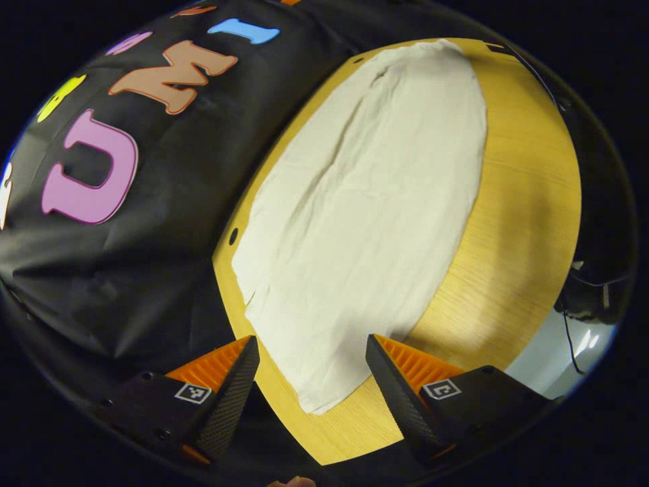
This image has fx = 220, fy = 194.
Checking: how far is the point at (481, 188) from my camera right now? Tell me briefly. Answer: Close to 15.0 cm.
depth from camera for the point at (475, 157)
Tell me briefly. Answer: About 15.7 cm from the camera.
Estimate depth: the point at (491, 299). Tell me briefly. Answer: Somewhere near 12.1 cm.
